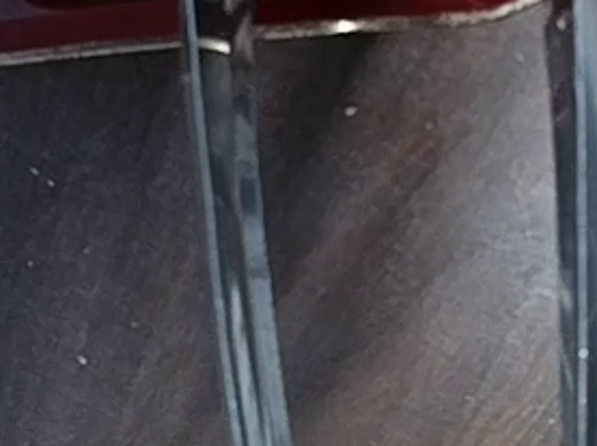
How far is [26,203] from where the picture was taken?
0.631 ft

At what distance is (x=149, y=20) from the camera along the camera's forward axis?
0.491 feet

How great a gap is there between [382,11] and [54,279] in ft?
0.41

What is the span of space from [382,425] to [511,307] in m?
0.05

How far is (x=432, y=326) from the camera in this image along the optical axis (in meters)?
0.18

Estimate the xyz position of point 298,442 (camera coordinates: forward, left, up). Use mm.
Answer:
(205, 1, -64)

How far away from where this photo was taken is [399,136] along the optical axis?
0.16m

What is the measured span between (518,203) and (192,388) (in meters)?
0.10

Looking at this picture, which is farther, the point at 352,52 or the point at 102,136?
the point at 102,136

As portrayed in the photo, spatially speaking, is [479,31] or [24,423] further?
[24,423]

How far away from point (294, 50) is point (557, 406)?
11.5 centimetres

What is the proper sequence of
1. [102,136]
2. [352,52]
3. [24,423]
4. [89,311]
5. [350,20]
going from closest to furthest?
1. [350,20]
2. [352,52]
3. [102,136]
4. [89,311]
5. [24,423]

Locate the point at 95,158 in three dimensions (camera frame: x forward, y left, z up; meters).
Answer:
(0.182, 0.052, 0.016)

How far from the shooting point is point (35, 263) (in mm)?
200

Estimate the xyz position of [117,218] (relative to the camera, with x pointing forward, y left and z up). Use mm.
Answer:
(188, 48, 1)

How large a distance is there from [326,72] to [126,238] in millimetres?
70

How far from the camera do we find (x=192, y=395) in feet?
0.68

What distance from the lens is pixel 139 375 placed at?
0.681 ft

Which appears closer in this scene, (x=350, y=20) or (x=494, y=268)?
(x=350, y=20)

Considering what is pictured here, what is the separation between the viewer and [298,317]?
18.7 cm

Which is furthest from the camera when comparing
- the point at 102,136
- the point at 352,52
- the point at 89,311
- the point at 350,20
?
the point at 89,311

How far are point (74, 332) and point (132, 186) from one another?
0.05m

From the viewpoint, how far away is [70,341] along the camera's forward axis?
208 mm
